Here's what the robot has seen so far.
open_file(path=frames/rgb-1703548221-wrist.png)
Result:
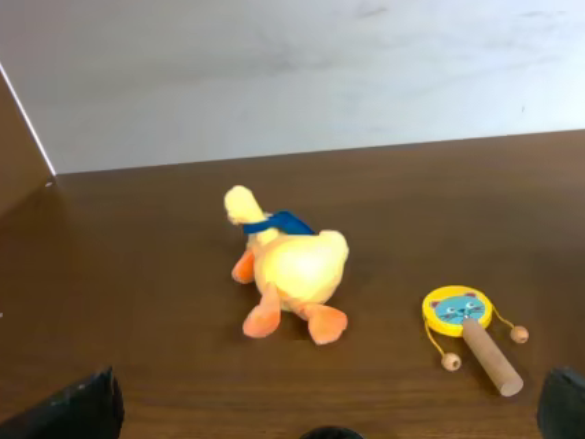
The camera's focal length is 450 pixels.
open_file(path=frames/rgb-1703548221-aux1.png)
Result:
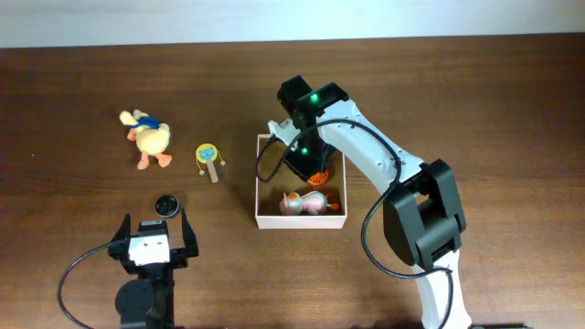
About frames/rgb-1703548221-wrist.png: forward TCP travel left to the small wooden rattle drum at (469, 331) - 0.176 m
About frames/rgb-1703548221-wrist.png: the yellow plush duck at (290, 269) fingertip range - 0.240 m
